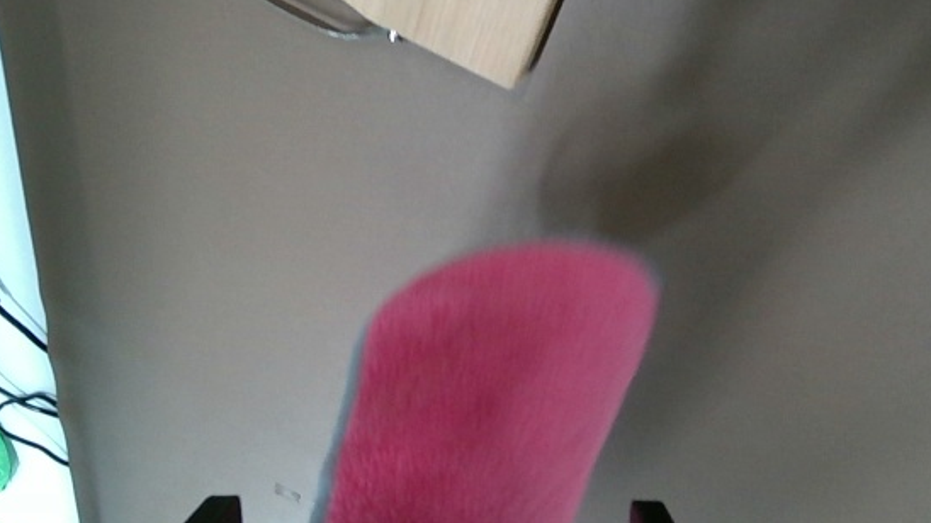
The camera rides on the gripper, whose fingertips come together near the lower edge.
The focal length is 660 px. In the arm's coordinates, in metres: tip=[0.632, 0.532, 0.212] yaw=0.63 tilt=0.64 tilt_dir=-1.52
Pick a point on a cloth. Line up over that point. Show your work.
Cloth: pixel (481, 442)
Going straight down, the gripper lands at: (493, 410)
Error right in the picture ≈ 0.000 m
Error up in the picture ≈ -0.005 m
Picture right, in the arm's axes = (cos(yaw), sin(yaw)) = (cos(0.63), sin(0.63)) = (0.808, 0.589)
Picture up, in the arm's axes = (-sin(yaw), cos(yaw)) = (-0.589, 0.808)
Move = error right × picture right + error up × picture up = 0.000 × (0.808, 0.589) + (-0.005) × (-0.589, 0.808) = (0.003, -0.004) m
New position = tip + move = (0.632, 0.532) + (0.003, -0.004) = (0.635, 0.528) m
Distance to move = √(0.003² + (-0.004)²) = 0.005 m
Lined up to begin with (within 0.02 m)? 0.005 < 0.02, so yes
